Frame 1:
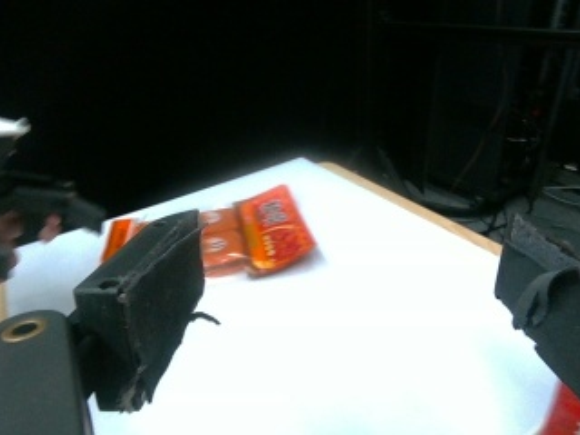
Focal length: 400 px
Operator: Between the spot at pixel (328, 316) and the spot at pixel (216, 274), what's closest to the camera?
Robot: The spot at pixel (328, 316)
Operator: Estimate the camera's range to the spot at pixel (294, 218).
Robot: 55.6 centimetres
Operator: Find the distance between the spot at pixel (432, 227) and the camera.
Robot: 53.0 centimetres
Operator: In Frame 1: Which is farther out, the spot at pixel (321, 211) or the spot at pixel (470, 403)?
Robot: The spot at pixel (321, 211)
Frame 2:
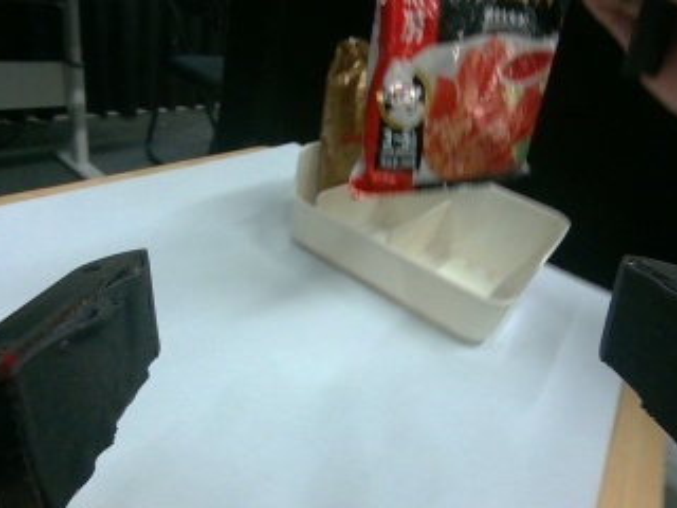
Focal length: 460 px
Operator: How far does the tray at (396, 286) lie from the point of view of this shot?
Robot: 40.2 centimetres
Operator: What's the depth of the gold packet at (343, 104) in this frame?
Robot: 42.5 centimetres
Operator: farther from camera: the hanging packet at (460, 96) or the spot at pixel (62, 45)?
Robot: The spot at pixel (62, 45)
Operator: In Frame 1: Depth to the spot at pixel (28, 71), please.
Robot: 101.4 centimetres
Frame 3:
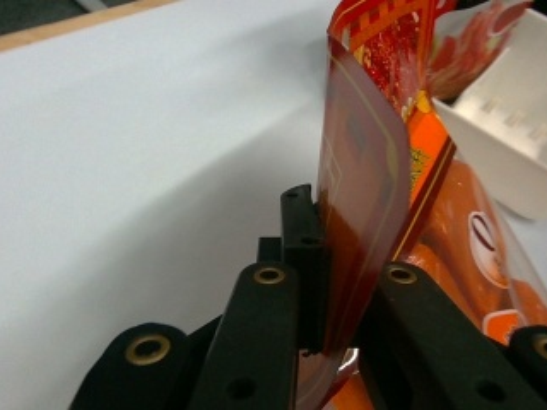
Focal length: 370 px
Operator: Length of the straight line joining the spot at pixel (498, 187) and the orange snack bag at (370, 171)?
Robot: 25.9 centimetres
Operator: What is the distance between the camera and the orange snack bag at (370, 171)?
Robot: 6.8 centimetres
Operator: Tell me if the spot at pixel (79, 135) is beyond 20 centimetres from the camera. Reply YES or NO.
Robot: YES
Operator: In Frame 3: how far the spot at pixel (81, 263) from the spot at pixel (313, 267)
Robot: 16.0 centimetres
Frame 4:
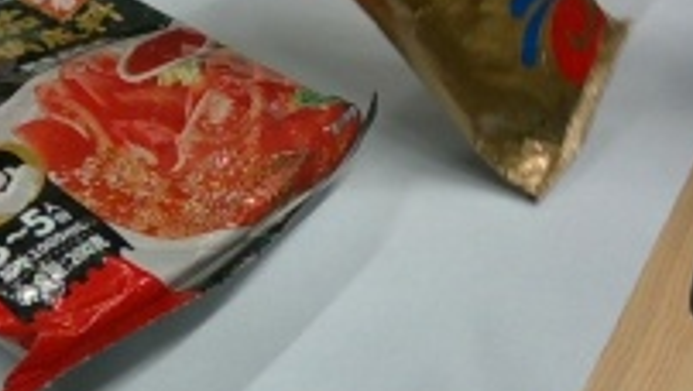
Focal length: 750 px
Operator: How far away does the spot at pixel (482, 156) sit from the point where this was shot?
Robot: 27.9 centimetres
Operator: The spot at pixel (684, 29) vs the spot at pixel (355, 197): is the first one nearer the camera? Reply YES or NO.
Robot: NO
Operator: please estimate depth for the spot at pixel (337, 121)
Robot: 23.8 centimetres
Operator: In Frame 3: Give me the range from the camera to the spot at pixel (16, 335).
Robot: 17.0 centimetres
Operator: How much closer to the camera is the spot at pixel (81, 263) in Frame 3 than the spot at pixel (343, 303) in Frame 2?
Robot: 20.0 centimetres
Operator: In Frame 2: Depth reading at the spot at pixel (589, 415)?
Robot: 34.9 centimetres
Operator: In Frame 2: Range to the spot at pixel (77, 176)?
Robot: 173.0 centimetres
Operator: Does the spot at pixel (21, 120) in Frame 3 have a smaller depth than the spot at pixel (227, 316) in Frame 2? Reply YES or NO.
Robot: YES
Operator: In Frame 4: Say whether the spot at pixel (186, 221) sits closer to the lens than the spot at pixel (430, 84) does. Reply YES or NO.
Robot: YES
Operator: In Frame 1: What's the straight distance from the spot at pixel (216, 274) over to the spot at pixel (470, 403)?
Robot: 29.8 centimetres
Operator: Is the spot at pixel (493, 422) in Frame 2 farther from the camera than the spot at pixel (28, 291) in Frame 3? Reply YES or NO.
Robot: YES
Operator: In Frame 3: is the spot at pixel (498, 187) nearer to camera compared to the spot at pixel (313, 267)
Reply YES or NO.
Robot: NO
